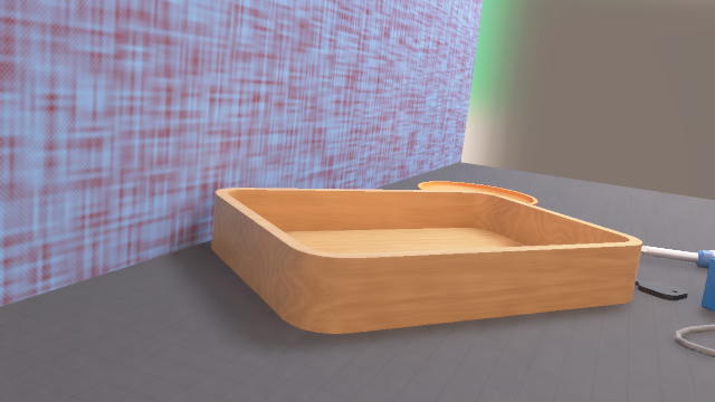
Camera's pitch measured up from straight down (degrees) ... 79
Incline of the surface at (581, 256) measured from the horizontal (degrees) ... 90
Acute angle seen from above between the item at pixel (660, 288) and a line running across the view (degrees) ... 54
